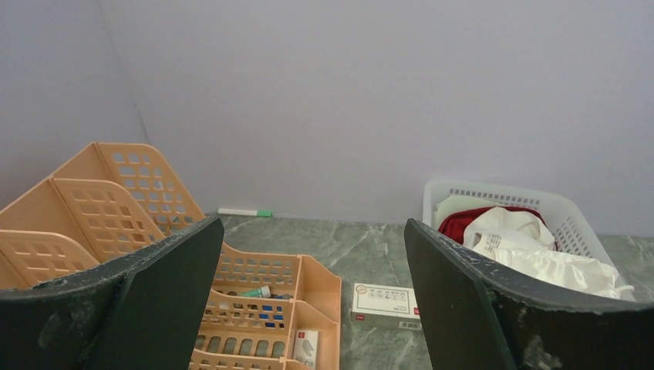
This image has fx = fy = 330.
| the small white box at pixel [386, 304] left or right of hand | Right |
| gripper advance to level with the small white box at pixel [386, 304] | 4 in |
